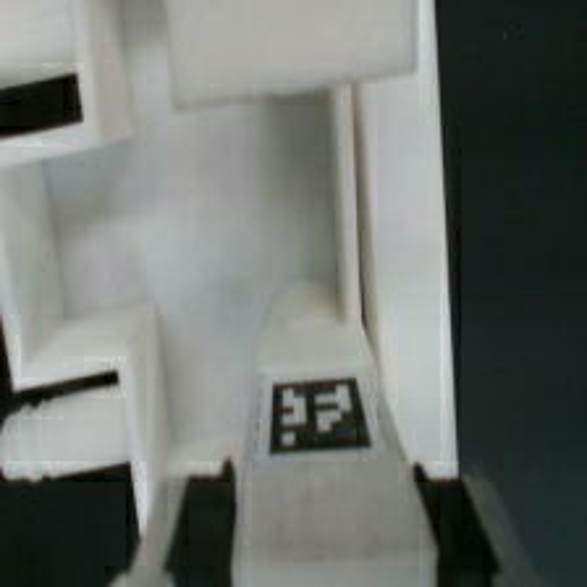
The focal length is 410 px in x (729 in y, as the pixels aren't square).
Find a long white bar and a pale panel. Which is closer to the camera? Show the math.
Long white bar: pixel (394, 263), depth ≈ 11.6 cm
Pale panel: pixel (263, 210), depth ≈ 13.9 cm
Compare the depths: 11.6 < 13.9
Closer to the camera: long white bar
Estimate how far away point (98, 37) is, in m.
0.114
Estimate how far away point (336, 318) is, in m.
0.122
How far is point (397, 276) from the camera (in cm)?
11.6
